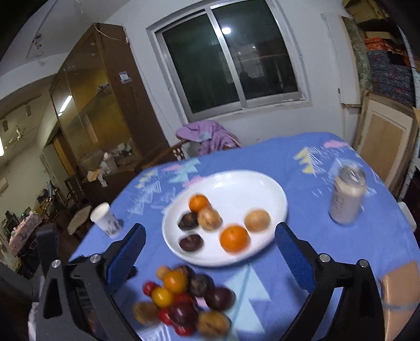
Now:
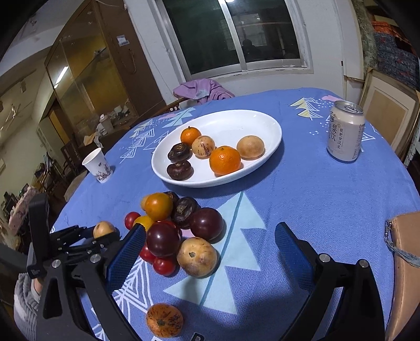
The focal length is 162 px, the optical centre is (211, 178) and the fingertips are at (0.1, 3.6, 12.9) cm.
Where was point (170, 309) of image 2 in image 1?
out of view
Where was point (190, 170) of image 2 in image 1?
[201, 244]
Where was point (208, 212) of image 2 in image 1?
[221, 291]
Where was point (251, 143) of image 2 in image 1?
[258, 220]
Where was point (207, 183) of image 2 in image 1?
[219, 263]
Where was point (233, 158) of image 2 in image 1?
[241, 239]
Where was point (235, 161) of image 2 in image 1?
[244, 241]
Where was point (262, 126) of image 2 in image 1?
[268, 193]
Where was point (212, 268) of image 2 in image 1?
[226, 334]
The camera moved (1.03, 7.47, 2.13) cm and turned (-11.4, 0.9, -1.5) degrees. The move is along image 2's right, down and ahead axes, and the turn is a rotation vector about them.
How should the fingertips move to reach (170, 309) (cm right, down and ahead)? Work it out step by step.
In image 1: out of view, so can't triangulate
Depth by eye: about 11.5 cm
Right of the camera: about -3.9 cm
Down from the camera: about 12.6 cm
From the fingertips = (right, down, depth) - fingertips = (-3.9, 12.6, 11.5) - (0.1, 3.6, 12.9) = (-4.0, 9.0, -1.4) cm
Between the fingers? no
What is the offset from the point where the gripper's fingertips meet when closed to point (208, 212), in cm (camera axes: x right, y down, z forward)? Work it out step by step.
In image 1: (221, 291)
Lens distortion: too large to triangulate
Depth by eye: about 18.2 cm
Right of the camera = (x - centre x) * depth / focal length = (208 - 211) * 18.2 / 162 = -0.3 cm
Down from the camera = (y - centre y) * depth / focal length = (212 - 178) * 18.2 / 162 = 3.8 cm
From the fingertips = (right, down, depth) - fingertips = (-0.3, 3.8, 18.2) - (0.1, 3.6, 12.9) = (-0.4, 0.2, 5.3) cm
Between the fingers? no
